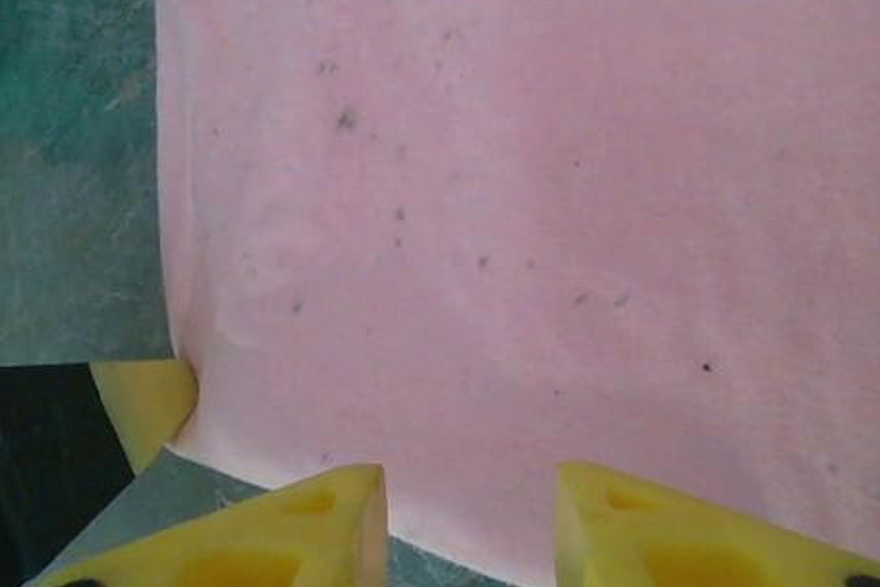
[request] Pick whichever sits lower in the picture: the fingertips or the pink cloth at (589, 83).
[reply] The fingertips.
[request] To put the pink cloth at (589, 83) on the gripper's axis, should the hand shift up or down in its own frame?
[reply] Up.
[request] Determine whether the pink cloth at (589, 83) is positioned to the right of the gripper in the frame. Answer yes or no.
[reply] Yes.
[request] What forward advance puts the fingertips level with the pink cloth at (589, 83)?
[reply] 8.3 centimetres.
